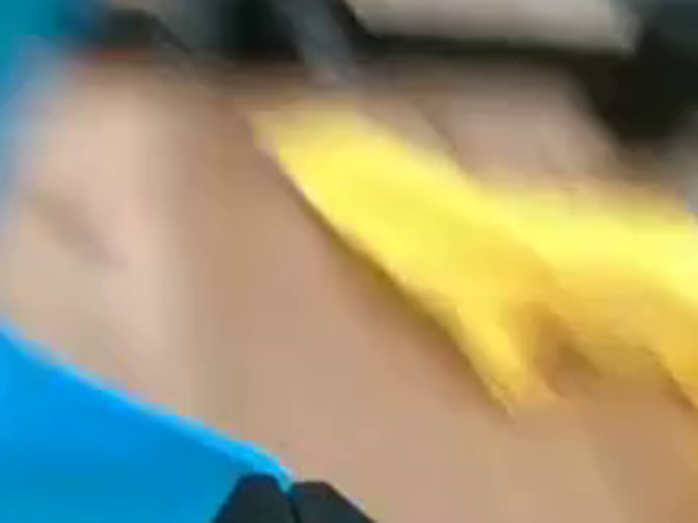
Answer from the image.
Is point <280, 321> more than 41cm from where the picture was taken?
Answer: Yes
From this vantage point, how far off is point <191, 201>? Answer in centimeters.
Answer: 61.3
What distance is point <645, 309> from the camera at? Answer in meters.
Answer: 0.572
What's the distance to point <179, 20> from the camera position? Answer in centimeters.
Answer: 73.2
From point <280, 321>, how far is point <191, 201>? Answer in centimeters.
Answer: 10.9
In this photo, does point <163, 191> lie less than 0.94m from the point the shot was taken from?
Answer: Yes
